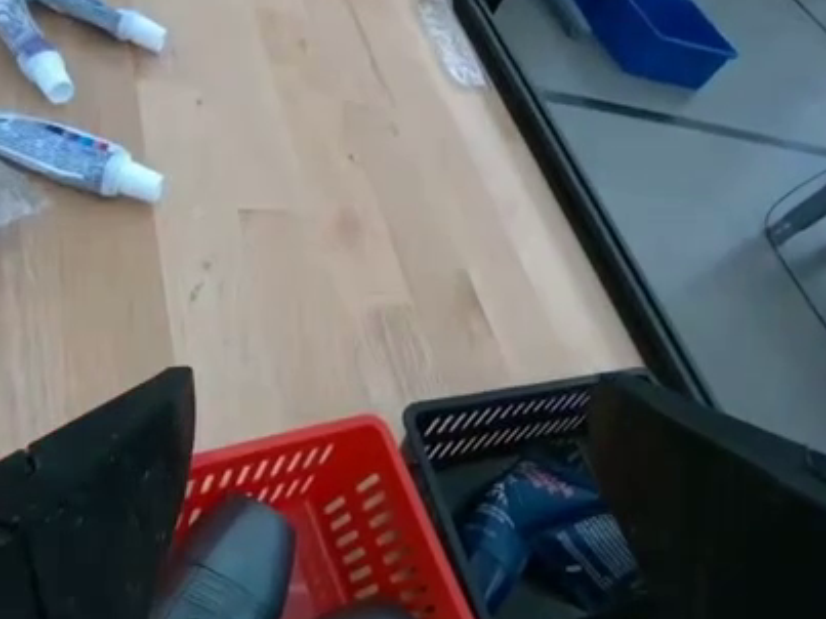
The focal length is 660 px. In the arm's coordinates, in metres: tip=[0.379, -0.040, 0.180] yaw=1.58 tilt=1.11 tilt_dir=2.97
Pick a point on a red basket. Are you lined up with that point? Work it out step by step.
Red basket: pixel (331, 492)
Going straight down, the gripper lands at: (212, 602)
Error right in the picture ≈ 0.048 m
Error up in the picture ≈ 0.053 m
Picture right, in the arm's axes = (cos(yaw), sin(yaw)) = (cos(1.58), sin(1.58)) = (-0.009, 1.000)
Picture up, in the arm's axes = (-sin(yaw), cos(yaw)) = (-1.000, -0.009)
Move = error right × picture right + error up × picture up = 0.048 × (-0.009, 1.000) + 0.053 × (-1.000, -0.009) = (-0.053, 0.048) m
New position = tip + move = (0.379, -0.040) + (-0.053, 0.048) = (0.326, 0.008) m
Length of the move = √((-0.053)² + 0.048²) = 0.072 m
Lined up (within 0.02 m)? 0.072 ≥ 0.02, so no
